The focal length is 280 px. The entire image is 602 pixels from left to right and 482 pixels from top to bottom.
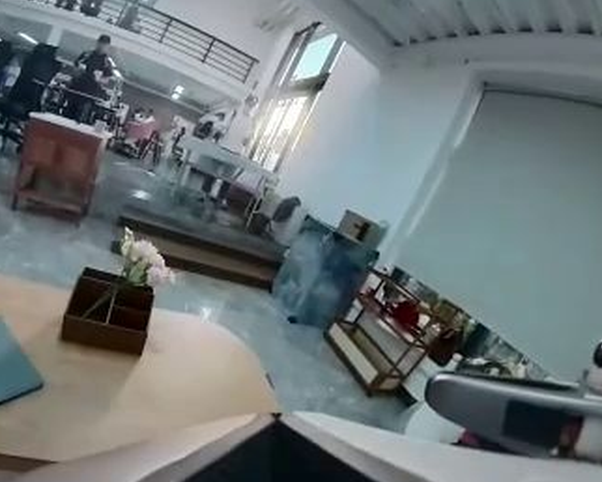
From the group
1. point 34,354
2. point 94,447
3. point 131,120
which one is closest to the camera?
point 94,447

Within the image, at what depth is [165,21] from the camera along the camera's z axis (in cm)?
416.0

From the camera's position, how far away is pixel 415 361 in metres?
1.755

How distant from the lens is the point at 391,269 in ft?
7.767

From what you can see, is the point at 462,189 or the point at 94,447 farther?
the point at 462,189

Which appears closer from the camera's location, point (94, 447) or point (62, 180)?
point (94, 447)

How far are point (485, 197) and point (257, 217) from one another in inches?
91.14

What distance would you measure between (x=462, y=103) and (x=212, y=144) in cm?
244.7

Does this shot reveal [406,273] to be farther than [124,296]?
Yes

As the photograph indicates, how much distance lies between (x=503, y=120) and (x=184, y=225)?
9.296 feet

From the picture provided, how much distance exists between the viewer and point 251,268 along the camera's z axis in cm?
253.9

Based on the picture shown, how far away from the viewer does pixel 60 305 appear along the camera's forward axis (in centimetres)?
55.3

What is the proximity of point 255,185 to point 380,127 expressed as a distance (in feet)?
5.786

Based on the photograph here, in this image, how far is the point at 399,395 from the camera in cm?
178.0

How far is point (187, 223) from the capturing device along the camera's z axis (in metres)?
2.539

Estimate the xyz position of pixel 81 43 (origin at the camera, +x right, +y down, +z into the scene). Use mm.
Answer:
(-3578, -3506, 3488)

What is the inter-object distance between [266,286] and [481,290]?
171.2 centimetres

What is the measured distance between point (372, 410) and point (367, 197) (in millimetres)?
1795

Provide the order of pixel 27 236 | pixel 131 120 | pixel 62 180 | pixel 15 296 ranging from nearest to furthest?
pixel 15 296 → pixel 27 236 → pixel 62 180 → pixel 131 120

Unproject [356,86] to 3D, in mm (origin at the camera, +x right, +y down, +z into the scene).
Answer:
(669, -1814, 3154)

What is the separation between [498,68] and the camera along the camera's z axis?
186.2 centimetres

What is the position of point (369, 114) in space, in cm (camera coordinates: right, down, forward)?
(72.5, -132.2, 286.0)

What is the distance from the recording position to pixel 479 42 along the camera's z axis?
6.324ft
